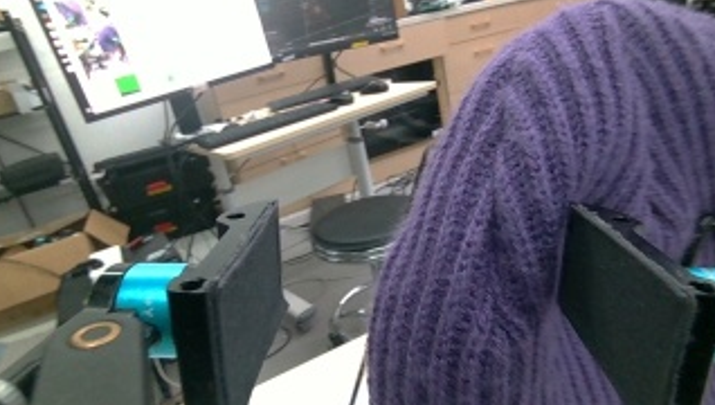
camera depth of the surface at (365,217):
1.277 m.
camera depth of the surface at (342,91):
1.810 m.
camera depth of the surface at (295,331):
1.651 m.
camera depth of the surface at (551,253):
0.088 m.
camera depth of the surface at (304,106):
1.649 m.
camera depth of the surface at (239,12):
1.606 m.
